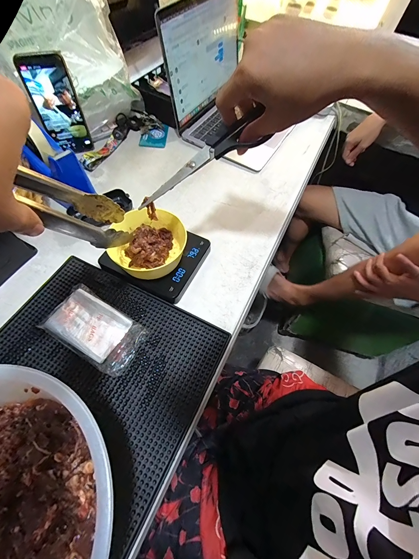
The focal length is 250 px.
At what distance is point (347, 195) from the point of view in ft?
2.711

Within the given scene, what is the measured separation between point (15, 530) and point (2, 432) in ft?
0.283

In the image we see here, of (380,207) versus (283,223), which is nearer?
(283,223)

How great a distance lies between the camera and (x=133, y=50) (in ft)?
2.270

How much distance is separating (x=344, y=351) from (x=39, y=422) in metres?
1.151

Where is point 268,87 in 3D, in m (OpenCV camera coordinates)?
(0.051, -0.168, 0.218)

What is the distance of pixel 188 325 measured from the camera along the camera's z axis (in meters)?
0.375

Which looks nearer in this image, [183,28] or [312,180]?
[183,28]

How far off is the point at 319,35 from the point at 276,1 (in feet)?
3.174

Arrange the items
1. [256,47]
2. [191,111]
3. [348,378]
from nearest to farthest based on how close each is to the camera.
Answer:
[256,47] → [191,111] → [348,378]

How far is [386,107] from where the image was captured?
0.231 metres

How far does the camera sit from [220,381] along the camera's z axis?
20.38 inches

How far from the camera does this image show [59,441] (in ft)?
0.817

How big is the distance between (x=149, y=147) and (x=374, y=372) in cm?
118.5

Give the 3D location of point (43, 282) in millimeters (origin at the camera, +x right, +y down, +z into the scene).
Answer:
(-267, 5, 402)

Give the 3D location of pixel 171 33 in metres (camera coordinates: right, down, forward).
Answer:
(-0.073, -0.467, 0.474)

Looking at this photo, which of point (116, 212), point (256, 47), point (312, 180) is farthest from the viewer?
point (312, 180)

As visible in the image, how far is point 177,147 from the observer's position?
59.3 cm

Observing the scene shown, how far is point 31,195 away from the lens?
0.432 metres

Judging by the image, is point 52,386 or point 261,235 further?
point 261,235

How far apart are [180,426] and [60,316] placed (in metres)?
0.224

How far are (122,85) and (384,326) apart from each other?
1066 millimetres

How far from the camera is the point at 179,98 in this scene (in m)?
0.555
